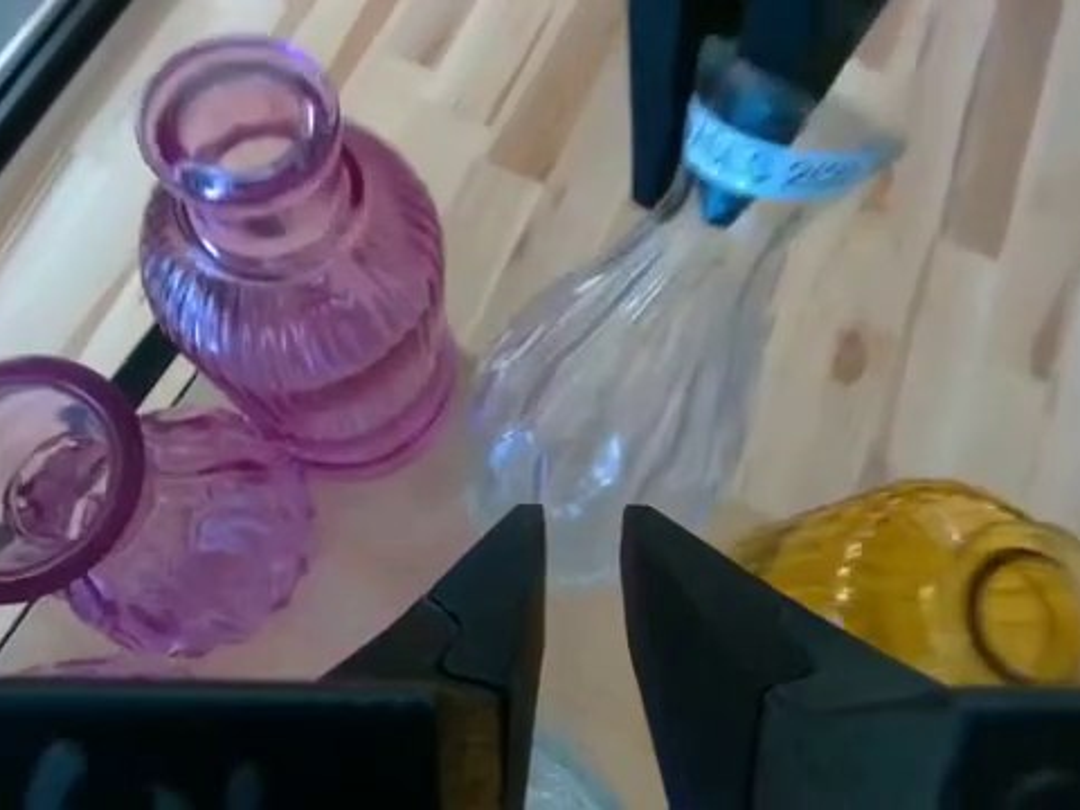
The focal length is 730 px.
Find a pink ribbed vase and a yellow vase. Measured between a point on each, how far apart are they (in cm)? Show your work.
Pink ribbed vase: at (291, 255), depth ≈ 12.4 cm
Yellow vase: at (966, 586), depth ≈ 13.3 cm
Offset in the image plane ≈ 13.5 cm
Depth offset = 13.3 − 12.4 = 0.9 cm
Distance = √(offset in the image plane² + depth offset²) = √(13.5² + 0.9²) = 13.5 cm
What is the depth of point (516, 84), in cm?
44.2
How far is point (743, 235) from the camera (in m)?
0.13
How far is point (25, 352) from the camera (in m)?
0.37
